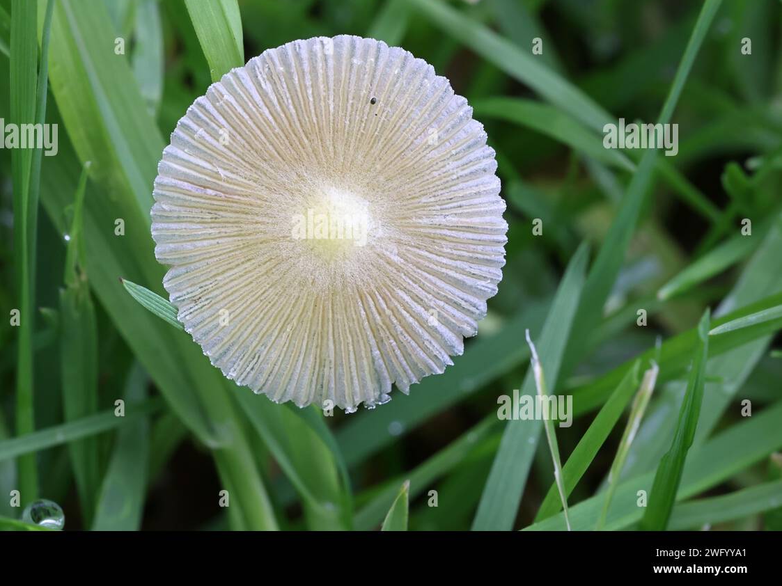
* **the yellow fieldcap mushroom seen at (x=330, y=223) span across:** 34 millimeters
